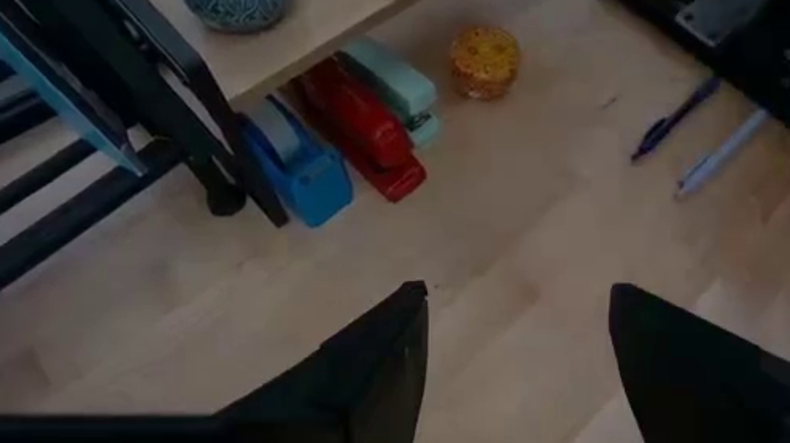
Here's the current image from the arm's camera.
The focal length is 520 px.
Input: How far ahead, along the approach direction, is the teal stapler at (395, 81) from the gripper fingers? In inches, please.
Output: 13.1 inches.
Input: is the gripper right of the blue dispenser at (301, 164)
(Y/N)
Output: Y.
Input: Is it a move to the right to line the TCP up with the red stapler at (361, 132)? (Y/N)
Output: N.
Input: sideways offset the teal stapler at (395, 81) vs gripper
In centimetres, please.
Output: Left by 7.2 centimetres.
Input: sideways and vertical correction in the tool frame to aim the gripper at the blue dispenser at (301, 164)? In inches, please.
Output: Left by 5.3 inches, down by 1.5 inches.
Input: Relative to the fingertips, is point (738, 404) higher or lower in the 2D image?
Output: Lower.
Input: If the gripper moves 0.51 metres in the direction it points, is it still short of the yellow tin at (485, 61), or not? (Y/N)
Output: N.
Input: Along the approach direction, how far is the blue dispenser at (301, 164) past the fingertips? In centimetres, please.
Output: 27.1 centimetres.
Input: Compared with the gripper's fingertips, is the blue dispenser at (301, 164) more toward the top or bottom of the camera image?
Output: Top.
